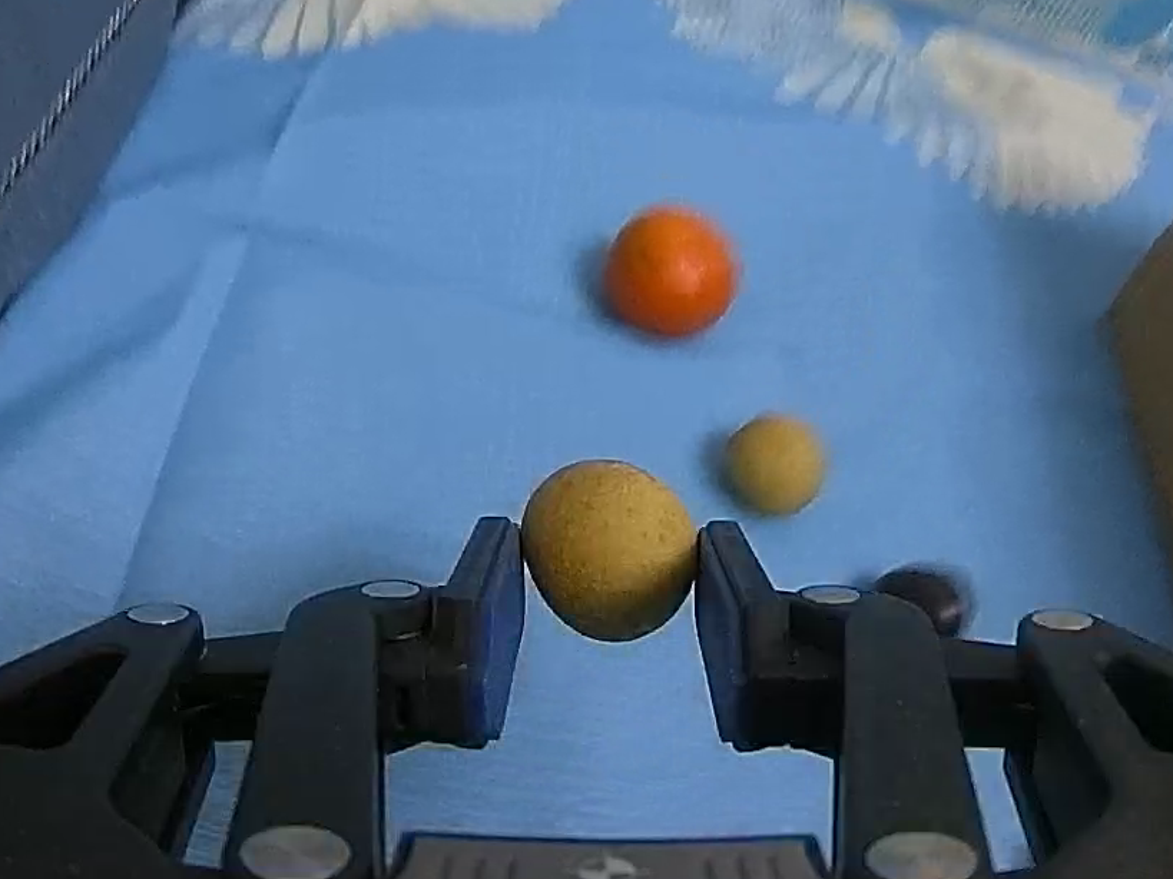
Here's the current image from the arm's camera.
(1) With fake shallow focus locked on the nearest part of the scene, which of the rough yellow-tan round fruit located at (609, 536) or the small orange fruit located at (672, 271) would look crisper?
Solution: the rough yellow-tan round fruit
(2) Does `assert z(the rough yellow-tan round fruit located at (609, 536)) <= z(the small orange fruit located at (672, 271))` pass, with z the distance along the camera's optical axis?
Solution: yes
